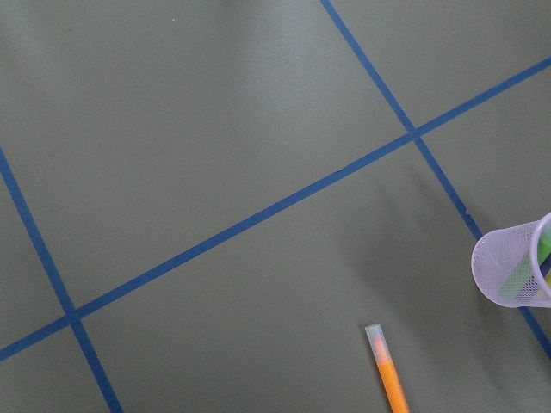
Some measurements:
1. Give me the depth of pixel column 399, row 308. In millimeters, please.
410 mm
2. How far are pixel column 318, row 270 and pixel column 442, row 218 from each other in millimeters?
148 mm
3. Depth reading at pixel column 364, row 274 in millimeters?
414 mm
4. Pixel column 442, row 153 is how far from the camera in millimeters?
447 mm
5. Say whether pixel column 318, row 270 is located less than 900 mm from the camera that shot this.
Yes
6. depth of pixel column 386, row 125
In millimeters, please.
448 mm
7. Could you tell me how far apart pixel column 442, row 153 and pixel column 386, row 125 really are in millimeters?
70 mm
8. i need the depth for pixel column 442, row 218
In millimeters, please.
432 mm
